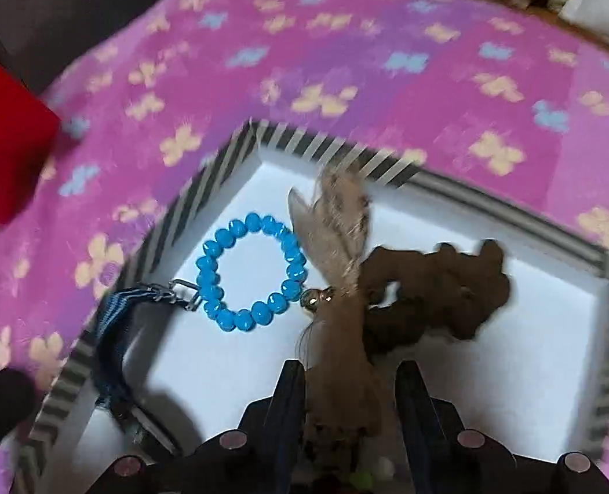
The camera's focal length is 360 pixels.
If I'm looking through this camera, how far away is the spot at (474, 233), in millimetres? 170 millimetres
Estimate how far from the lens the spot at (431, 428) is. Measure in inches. 3.0 inches
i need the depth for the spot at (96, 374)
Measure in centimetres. 14.8 centimetres
